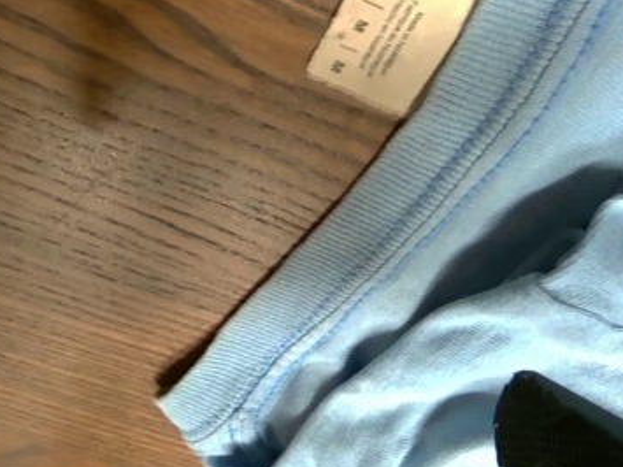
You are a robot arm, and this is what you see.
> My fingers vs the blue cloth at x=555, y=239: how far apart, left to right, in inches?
right by 3.0 in
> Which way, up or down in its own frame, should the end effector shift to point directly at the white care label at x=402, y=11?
up
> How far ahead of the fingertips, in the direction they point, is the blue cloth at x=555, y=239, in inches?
1.7 in
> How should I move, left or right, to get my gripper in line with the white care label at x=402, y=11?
right
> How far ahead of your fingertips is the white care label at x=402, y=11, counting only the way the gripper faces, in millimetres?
39 mm
